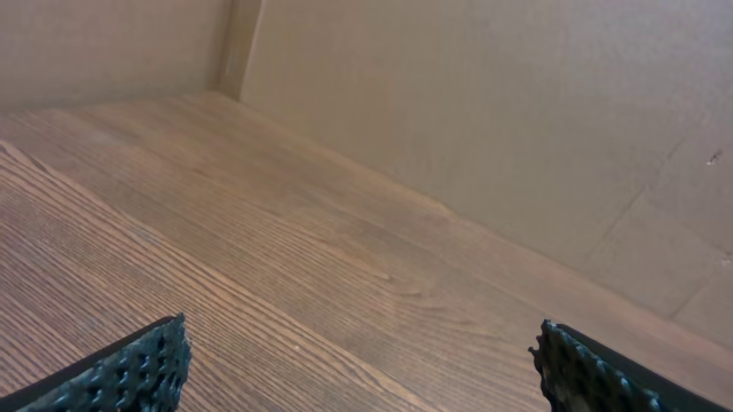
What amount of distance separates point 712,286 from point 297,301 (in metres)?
0.594

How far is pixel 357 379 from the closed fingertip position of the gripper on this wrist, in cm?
21.6

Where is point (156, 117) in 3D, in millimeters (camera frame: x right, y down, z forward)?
(-312, -132, 545)

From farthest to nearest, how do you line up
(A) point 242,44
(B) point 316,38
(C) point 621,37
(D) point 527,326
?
1. (A) point 242,44
2. (B) point 316,38
3. (C) point 621,37
4. (D) point 527,326

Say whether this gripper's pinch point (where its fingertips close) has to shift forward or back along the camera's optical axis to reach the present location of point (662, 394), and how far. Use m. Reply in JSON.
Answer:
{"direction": "back", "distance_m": 0.035}

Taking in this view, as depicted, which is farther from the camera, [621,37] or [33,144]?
[621,37]

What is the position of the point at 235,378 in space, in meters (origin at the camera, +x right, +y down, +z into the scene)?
(-0.091, 0.118, 0.254)

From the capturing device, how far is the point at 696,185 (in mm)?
500

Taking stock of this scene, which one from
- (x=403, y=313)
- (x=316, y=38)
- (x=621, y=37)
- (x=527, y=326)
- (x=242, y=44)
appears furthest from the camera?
(x=242, y=44)

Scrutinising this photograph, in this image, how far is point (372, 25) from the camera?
22.84 inches

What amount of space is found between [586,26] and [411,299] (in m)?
0.425

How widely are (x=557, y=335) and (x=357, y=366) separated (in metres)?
0.235

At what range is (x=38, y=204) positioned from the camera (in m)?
0.325

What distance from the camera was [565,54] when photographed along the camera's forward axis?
19.83 inches

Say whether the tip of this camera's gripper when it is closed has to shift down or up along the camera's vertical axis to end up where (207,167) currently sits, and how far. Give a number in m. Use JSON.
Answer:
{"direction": "up", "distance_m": 0.084}

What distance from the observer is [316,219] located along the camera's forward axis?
459 mm

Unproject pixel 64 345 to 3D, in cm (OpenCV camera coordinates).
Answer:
(-19.2, 8.8, 23.4)

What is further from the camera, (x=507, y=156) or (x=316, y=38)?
(x=316, y=38)

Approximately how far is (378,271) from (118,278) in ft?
0.794

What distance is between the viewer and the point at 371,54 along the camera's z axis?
0.595 metres

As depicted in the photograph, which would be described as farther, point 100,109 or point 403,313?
point 100,109

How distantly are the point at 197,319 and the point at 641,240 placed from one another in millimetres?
595

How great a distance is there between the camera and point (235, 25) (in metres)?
0.667

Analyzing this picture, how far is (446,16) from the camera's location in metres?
0.540

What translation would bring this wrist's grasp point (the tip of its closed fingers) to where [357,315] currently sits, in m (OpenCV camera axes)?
(-0.008, 0.067, 0.250)

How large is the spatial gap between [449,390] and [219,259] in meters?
0.234

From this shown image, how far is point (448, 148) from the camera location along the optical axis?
59.9 centimetres
